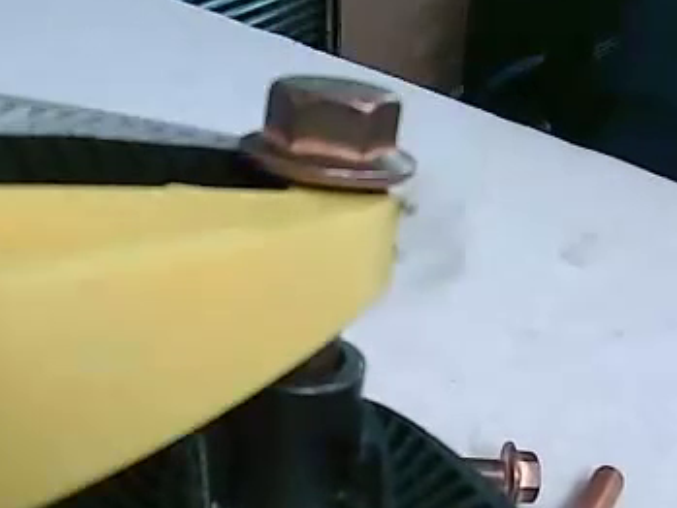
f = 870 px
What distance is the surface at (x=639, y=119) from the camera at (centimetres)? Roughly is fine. 47 cm
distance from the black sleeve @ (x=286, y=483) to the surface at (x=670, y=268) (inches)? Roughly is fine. 12 in
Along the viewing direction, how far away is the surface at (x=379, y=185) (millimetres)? 101 mm
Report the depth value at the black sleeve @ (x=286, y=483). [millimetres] 114 mm
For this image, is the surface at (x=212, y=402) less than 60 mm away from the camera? no
